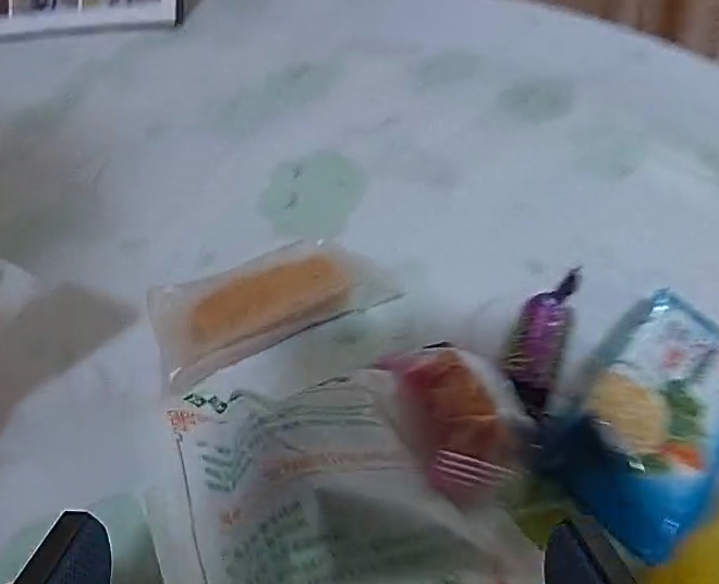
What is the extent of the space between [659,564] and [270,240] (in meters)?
0.177

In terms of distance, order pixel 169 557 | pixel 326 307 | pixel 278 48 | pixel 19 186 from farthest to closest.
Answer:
pixel 278 48
pixel 19 186
pixel 326 307
pixel 169 557

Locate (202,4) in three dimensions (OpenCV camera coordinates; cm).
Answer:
(-12.4, -23.3, 49.6)

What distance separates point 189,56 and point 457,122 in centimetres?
18.5

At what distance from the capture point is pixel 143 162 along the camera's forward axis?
29.9 cm

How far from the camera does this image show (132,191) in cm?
27.9

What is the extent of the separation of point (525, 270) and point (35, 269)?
0.186 m

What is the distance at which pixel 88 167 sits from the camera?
0.297 m

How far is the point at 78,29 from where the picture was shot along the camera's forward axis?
0.458m

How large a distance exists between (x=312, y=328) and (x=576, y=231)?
121mm

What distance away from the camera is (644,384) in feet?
0.571

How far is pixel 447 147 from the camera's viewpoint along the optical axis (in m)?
0.315

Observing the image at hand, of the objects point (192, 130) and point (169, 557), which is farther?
point (192, 130)

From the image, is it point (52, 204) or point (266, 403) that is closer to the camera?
point (266, 403)

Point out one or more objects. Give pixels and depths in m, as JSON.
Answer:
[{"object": "blue pack", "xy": [669, 428], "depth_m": 0.164}, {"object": "big white bag", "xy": [321, 528], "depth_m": 0.130}]

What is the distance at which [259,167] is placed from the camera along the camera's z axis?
296 mm

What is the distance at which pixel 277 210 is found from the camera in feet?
0.885

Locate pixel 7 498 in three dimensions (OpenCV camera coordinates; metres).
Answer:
(-0.097, 0.056, 0.160)
